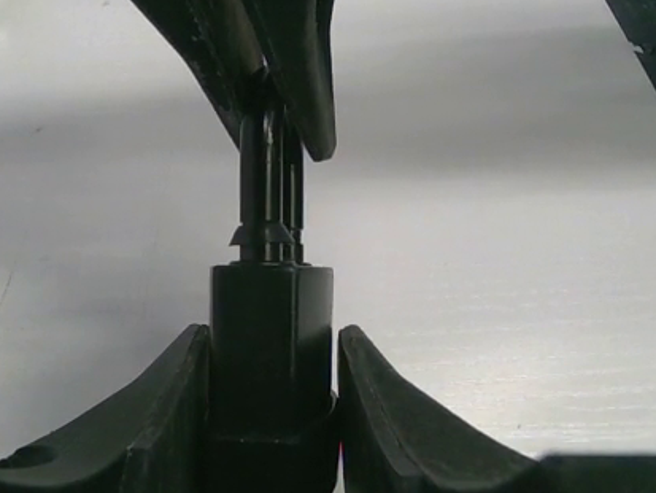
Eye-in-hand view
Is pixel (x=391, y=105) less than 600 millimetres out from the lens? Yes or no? yes
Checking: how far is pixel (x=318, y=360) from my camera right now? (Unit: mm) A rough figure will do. 125 millimetres
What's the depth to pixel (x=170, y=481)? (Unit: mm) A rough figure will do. 91 millimetres
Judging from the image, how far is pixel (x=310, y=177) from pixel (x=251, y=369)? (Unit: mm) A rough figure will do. 119 millimetres
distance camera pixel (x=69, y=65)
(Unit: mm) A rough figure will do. 271 millimetres
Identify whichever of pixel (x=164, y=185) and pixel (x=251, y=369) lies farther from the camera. pixel (x=164, y=185)
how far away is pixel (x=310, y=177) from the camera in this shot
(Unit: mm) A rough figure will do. 225 millimetres
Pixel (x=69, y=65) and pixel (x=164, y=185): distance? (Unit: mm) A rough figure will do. 94 millimetres
